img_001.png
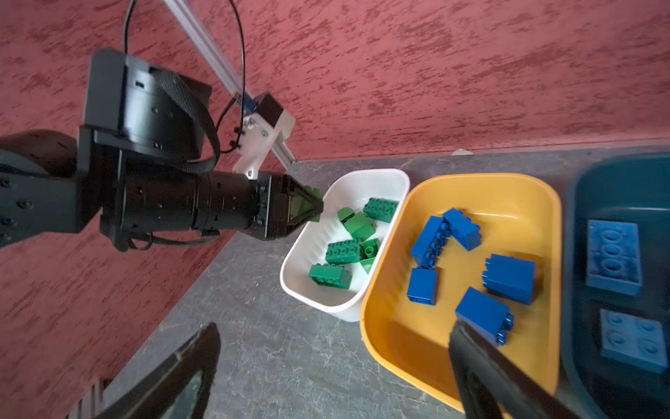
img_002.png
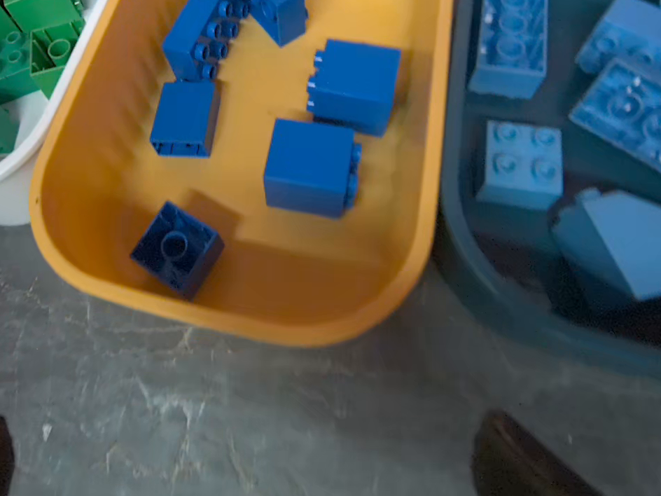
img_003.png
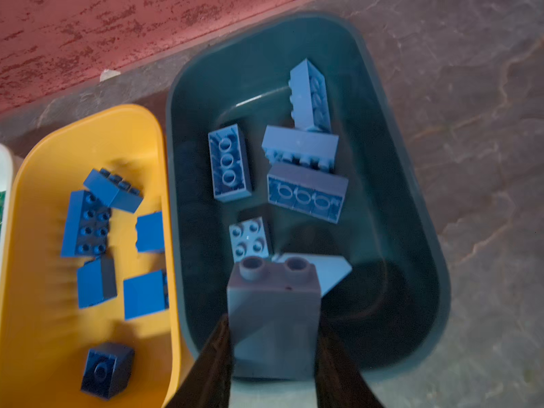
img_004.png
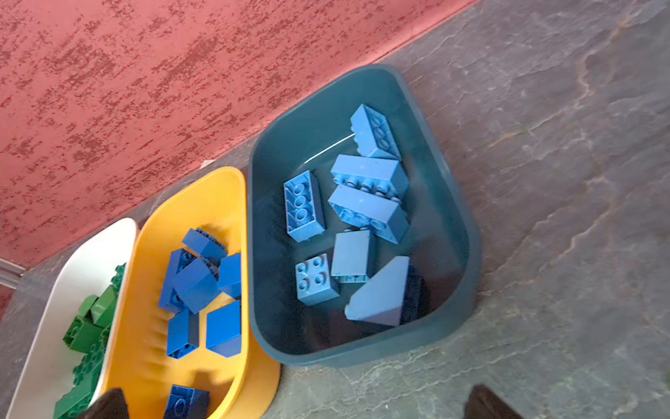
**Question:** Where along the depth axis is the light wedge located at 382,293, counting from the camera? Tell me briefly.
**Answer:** About 24.8 centimeters.

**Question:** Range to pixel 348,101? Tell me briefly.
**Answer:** About 35.9 centimeters from the camera.

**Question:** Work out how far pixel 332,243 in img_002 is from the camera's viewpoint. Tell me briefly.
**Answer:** About 24.1 centimeters.

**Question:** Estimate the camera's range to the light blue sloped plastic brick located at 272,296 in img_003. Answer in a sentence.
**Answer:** It's about 7.7 centimeters away.

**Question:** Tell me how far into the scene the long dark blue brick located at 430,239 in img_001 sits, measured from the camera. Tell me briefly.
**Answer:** Depth: 31.7 centimeters.

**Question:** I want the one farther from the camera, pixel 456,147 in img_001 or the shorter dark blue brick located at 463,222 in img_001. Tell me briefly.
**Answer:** pixel 456,147 in img_001

